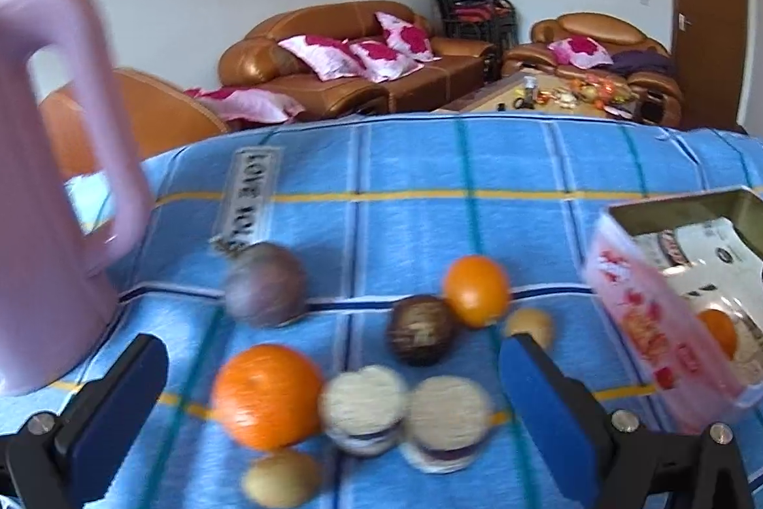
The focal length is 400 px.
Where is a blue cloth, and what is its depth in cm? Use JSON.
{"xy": [410, 193], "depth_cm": 27.0}
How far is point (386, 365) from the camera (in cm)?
18.8
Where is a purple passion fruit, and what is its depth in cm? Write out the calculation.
Pixel: (266, 294)
Opposite edges: (265, 241), (265, 328)
Apparent span = 328 − 241 = 87 px
True span ≈ 4.6 cm
Depth = focal length × true span ÷ apparent span = 400 × 4.6 ÷ 87 = 21.1 cm
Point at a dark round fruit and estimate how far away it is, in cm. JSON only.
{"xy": [421, 328], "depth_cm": 18.2}
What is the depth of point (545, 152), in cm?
27.5
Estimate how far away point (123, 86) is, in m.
0.943
